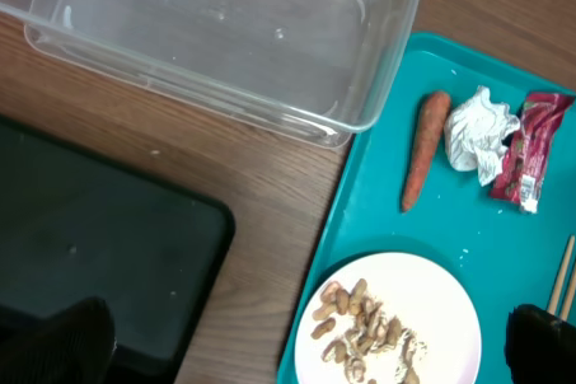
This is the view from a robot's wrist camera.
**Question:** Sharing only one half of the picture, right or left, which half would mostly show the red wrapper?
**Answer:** Right.

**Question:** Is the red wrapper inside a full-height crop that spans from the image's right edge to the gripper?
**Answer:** Yes.

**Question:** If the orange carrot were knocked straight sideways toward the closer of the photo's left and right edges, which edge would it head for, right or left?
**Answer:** Right.

